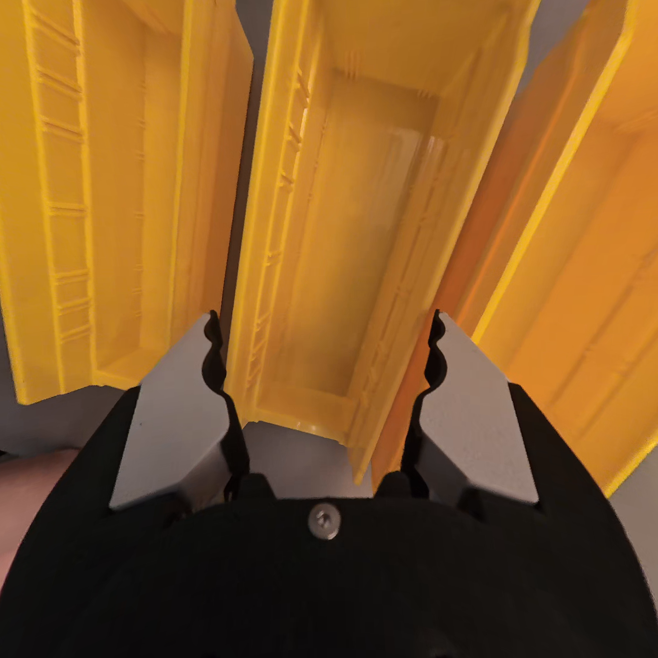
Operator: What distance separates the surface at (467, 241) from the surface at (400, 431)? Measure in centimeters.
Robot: about 12.5 centimeters
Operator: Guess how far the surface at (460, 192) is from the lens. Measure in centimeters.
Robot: about 13.4 centimeters
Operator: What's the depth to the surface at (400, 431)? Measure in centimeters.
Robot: about 18.3 centimeters
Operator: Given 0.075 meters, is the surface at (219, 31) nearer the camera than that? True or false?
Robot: false
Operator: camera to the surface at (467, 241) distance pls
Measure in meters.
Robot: about 0.159 meters
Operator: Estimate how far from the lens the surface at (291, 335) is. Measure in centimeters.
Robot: about 27.1 centimeters
